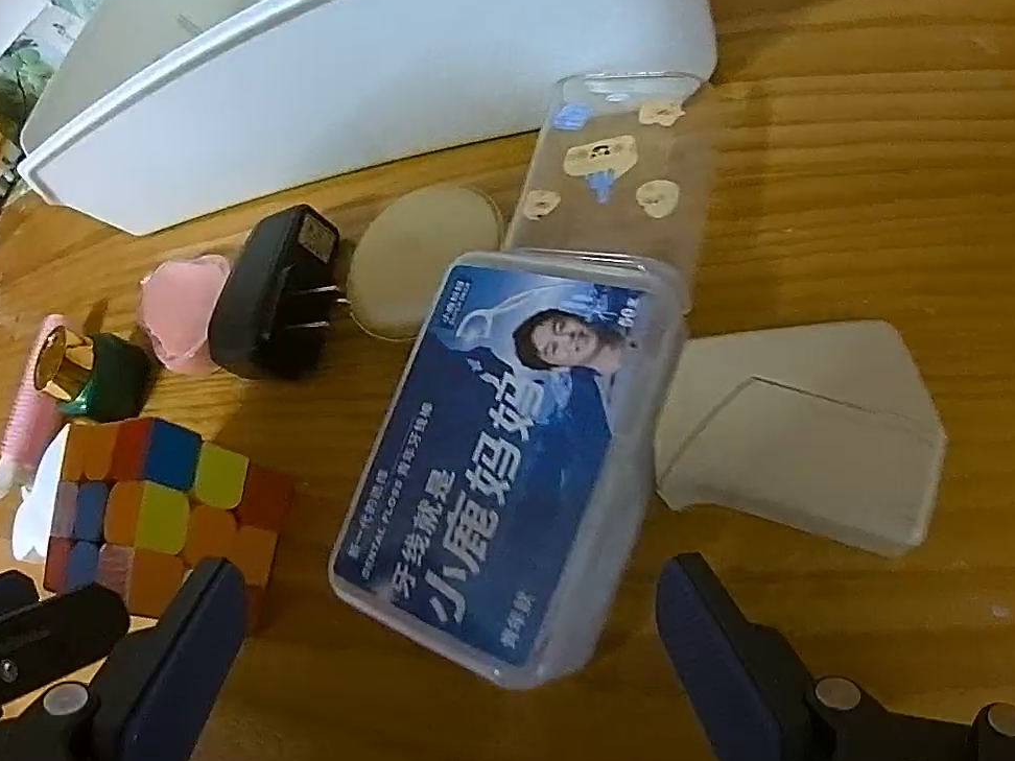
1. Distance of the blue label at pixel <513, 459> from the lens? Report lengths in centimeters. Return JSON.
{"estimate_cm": 12.9}
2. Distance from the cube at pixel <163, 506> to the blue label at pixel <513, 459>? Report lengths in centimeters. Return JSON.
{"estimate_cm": 9.6}
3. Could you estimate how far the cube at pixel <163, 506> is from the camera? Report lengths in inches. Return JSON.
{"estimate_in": 6.2}
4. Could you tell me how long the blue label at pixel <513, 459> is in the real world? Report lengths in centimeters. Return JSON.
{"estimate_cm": 7.8}
